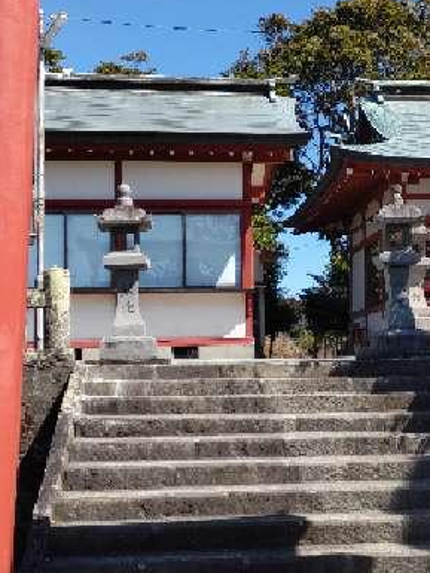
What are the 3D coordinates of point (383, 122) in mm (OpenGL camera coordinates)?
(3407, 3316, -18187)

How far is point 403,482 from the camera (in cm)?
641

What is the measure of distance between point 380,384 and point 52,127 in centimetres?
842

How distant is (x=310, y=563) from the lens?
5417mm

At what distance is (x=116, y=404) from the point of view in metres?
7.71

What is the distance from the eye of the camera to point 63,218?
15233 millimetres

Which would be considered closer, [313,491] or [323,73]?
[313,491]

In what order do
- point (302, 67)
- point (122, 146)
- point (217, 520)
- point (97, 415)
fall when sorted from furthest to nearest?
1. point (302, 67)
2. point (122, 146)
3. point (97, 415)
4. point (217, 520)

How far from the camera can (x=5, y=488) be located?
12.1 feet

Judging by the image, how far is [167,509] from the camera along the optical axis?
613cm

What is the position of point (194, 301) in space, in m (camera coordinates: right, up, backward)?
(-0.33, -0.25, -15.12)

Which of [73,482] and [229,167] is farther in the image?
[229,167]

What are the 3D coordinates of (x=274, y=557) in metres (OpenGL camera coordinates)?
(0.36, -1.65, -5.49)

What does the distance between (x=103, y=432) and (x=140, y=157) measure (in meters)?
8.63

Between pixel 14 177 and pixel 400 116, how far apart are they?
16.4 meters

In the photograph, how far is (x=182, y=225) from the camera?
15.2m

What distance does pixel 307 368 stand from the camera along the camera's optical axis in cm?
829

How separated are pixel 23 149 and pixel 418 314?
6.63 metres

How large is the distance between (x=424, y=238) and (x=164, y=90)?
884cm

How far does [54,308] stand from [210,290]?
6288mm

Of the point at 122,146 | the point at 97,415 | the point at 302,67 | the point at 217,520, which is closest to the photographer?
the point at 217,520

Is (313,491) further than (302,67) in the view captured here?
No

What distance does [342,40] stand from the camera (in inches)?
1060
